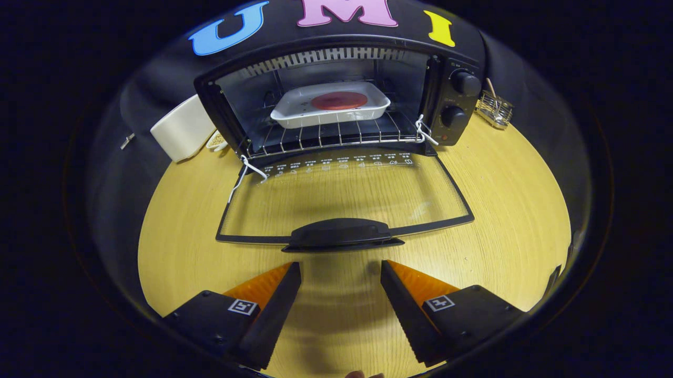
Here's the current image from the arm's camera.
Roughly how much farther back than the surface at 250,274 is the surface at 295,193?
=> 6.4 centimetres
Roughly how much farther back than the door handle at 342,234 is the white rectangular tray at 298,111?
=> 3.8 centimetres
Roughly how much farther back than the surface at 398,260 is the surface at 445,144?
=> 5.6 centimetres
